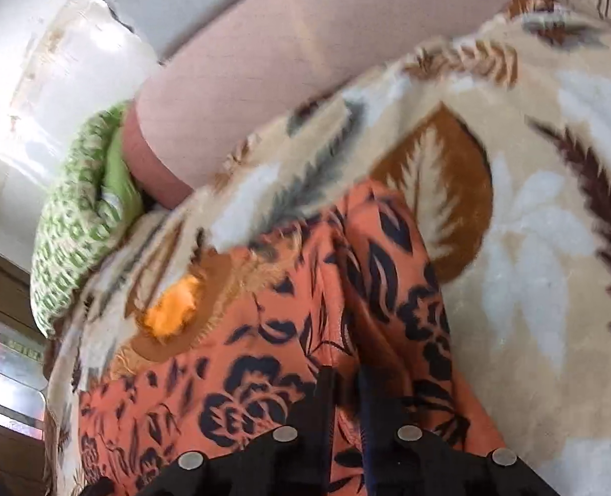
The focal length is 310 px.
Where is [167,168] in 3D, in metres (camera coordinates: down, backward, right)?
(-0.136, -0.460, -0.227)

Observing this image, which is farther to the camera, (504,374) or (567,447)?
(504,374)

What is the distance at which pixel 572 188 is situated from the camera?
4.63 inches

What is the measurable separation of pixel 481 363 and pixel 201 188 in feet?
1.378

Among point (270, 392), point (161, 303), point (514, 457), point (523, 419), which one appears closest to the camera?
point (514, 457)

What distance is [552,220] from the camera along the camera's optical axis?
11.9 centimetres

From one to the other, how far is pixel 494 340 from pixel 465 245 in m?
0.054

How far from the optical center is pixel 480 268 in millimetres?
134

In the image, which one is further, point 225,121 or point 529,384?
point 225,121

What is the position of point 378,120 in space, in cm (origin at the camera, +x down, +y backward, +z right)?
(-11.1, -24.3, 5.8)

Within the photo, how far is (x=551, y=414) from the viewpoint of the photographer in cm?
7.7

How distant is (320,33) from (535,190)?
0.343 m

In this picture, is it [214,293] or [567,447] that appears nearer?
[567,447]

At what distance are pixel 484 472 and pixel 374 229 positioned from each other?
10.8 cm

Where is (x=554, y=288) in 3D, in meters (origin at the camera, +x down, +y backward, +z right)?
(0.014, -0.104, 0.110)

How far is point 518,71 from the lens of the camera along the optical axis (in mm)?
176

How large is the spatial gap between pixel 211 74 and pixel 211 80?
0.035 feet

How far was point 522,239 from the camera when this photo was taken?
12.6 centimetres

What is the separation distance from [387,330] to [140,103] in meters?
0.549

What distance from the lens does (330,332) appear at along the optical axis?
11.4 centimetres

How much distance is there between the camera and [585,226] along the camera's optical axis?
4.13 inches

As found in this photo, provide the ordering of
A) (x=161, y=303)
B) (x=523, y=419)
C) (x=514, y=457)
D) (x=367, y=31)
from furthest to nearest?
1. (x=367, y=31)
2. (x=161, y=303)
3. (x=523, y=419)
4. (x=514, y=457)

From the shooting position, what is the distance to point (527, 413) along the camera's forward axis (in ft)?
0.279
